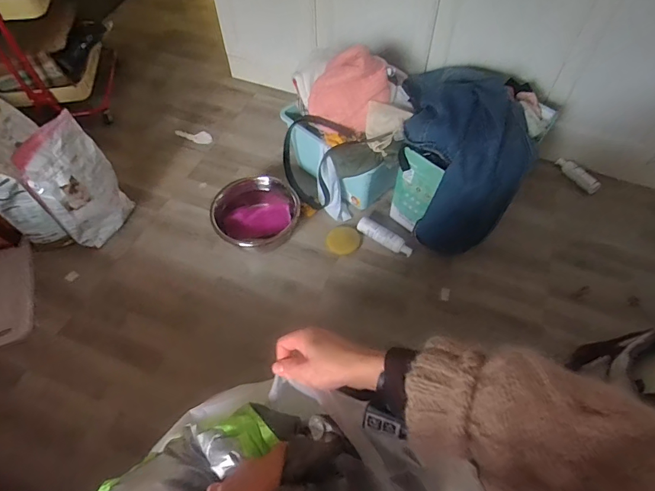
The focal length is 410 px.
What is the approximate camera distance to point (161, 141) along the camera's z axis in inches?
59.65

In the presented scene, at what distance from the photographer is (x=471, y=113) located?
3.273 feet

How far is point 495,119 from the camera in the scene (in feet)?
3.16

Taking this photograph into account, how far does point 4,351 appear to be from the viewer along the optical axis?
1062mm

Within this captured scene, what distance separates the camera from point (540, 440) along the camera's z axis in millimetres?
308

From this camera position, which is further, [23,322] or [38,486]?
[23,322]

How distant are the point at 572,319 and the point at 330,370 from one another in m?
1.01

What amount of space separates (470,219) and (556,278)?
1.265 feet

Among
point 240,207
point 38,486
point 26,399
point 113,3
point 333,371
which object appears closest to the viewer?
point 333,371

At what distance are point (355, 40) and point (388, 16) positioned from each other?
0.14 metres

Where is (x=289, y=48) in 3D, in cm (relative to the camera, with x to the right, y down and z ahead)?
(-13.1, -70.2, 146.3)

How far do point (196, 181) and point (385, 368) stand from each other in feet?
3.80

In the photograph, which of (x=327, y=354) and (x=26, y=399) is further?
(x=26, y=399)

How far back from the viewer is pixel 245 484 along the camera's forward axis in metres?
0.40

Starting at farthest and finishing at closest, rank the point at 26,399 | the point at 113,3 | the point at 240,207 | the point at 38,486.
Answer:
the point at 113,3, the point at 240,207, the point at 26,399, the point at 38,486

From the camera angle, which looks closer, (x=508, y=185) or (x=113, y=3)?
(x=508, y=185)

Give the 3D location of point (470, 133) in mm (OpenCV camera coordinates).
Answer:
(341, -267, 962)

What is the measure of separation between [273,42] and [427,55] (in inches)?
21.81

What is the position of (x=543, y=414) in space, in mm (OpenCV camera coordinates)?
(167, 131, 314)

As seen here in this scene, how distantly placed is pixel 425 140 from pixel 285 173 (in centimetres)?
48.4

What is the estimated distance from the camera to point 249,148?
143.0cm

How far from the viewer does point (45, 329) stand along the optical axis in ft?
3.62

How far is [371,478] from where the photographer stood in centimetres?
40.3
